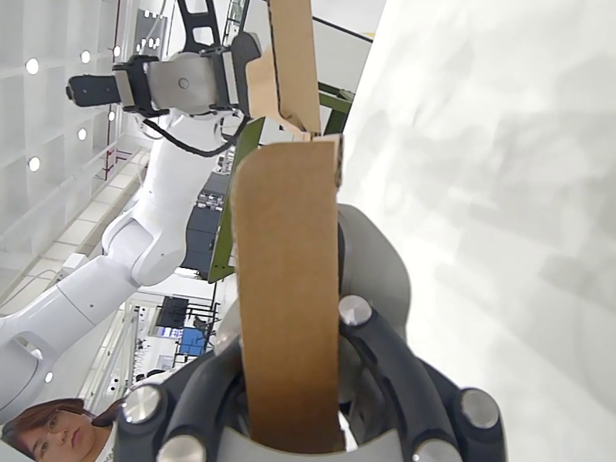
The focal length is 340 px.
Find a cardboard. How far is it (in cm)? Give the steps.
Pixel: (285, 188)
Edge pixels: (239, 297), (338, 296)
Size in the image = sqrt((338 - 239)^2 + (297 - 296)^2) = 99 px
Physical size ≈ 2.2 cm
Distance = focal length * physical size / size in the image = 340 * 2.2 / 99 = 7.6 cm
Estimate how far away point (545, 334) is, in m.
0.207
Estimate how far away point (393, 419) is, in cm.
6.9
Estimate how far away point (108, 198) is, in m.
5.722
